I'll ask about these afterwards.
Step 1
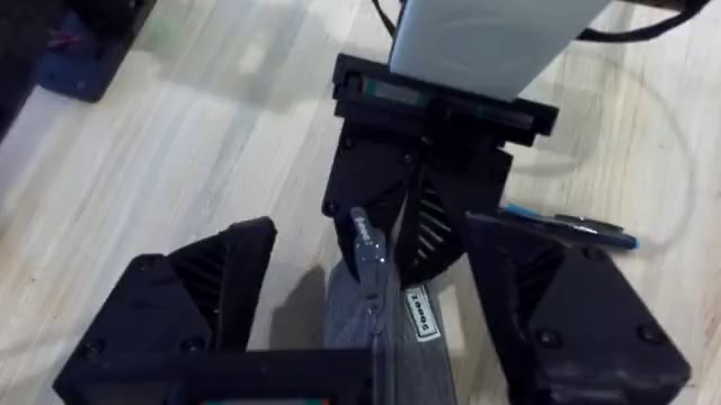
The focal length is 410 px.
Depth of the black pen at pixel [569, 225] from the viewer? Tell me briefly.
Depth: 29.5 cm.
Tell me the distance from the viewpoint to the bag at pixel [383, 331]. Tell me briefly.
Looks like 20.6 cm.
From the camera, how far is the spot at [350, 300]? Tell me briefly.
Roughly 24.4 cm from the viewpoint.
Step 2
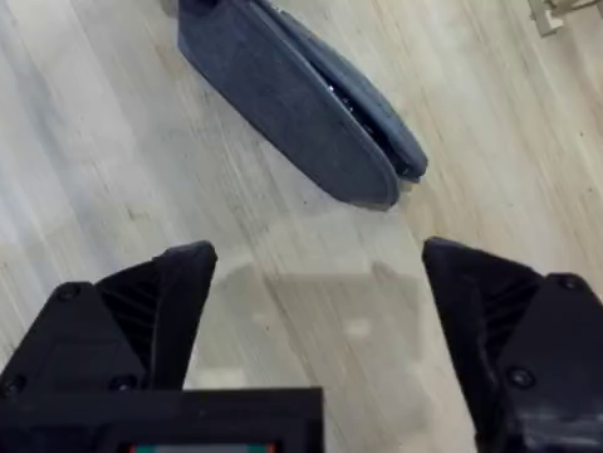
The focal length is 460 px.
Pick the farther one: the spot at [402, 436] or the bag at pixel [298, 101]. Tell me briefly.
The spot at [402, 436] is deeper.
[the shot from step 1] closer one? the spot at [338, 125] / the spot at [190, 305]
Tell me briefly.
The spot at [190, 305] is the nearer one.
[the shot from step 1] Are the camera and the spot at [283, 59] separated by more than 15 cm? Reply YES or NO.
YES.
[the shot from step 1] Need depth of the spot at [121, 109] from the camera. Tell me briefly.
It's roughly 37.2 cm from the lens.
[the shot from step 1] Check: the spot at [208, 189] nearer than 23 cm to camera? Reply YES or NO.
NO.
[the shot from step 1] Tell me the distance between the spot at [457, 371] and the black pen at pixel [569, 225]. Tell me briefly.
roughly 13.0 cm
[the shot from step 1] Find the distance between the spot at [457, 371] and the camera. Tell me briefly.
Roughly 28.5 cm.
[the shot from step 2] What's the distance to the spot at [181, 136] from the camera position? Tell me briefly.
The depth is 38.9 cm.
